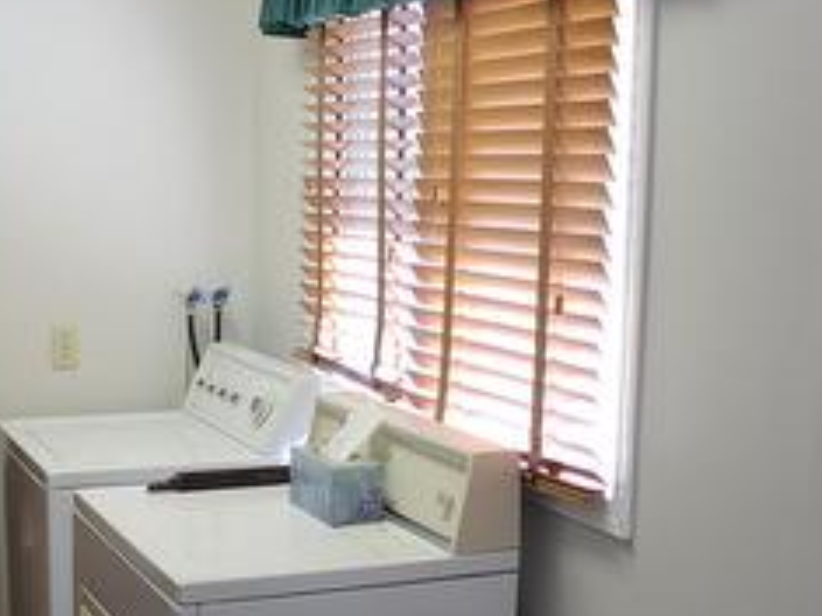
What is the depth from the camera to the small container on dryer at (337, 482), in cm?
270.1
